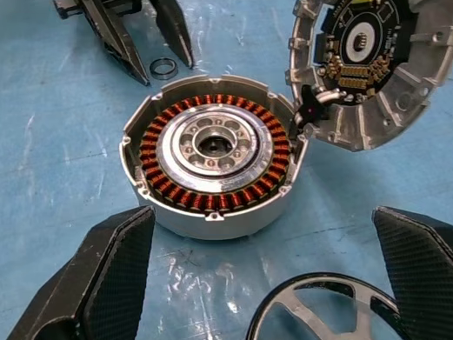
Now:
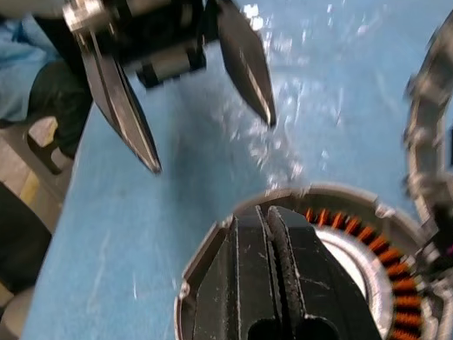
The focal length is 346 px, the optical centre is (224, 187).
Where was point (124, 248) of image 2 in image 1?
[52, 126]
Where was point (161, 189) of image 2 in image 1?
[83, 81]
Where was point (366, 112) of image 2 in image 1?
[262, 38]
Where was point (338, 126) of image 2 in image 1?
[241, 46]
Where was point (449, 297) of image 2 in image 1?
[304, 141]
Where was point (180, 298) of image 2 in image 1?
[123, 145]
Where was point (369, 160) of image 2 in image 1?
[262, 72]
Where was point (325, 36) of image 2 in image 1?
out of view
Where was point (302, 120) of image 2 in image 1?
[211, 38]
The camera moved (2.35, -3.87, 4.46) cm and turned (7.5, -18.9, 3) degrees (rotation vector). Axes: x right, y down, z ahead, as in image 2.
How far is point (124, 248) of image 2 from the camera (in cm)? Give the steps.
Same point in image 1: (52, 126)
Lens distortion: small
Corrected for the turn = (52, 126) rotated by (-7.5, 18.9, -3) degrees = (178, 181)
Parallax in y = 181 - 248 = -67 px
Pixels from centre = 181 - 187 = -6 px
Depth = (focal length · move down - pixels from centre · move ahead) / parallax = (346 · (-3.87) - (-6) · 4.46) / (-67) = (-1339.02 - (-26.76)) / (-67) = -1312.26 / (-67) = 19.6 cm
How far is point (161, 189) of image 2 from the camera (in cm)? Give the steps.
Same point in image 1: (83, 81)
Lens distortion: small
Corrected for the turn = (83, 81) rotated by (-7.5, 18.9, -3) degrees = (203, 139)
Parallax in y = 139 - 189 = -50 px
Pixels from centre = 139 - 187 = -48 px
Depth = (focal length · move down - pixels from centre · move ahead) / parallax = (346 · (-3.87) - (-48) · 4.46) / (-50) = (-1339.02 - (-214.08)) / (-50) = -1124.94 / (-50) = 22.5 cm
